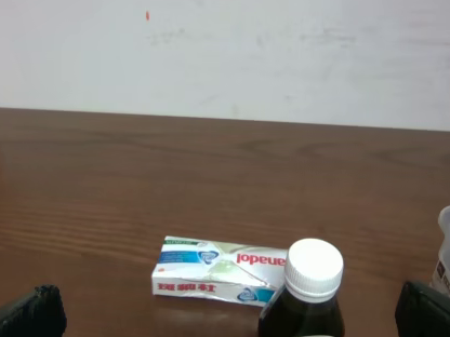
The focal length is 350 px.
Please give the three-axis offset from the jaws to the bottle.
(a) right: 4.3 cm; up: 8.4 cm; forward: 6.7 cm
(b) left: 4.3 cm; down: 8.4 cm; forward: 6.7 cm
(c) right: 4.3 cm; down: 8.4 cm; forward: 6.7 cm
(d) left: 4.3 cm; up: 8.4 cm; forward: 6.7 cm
c

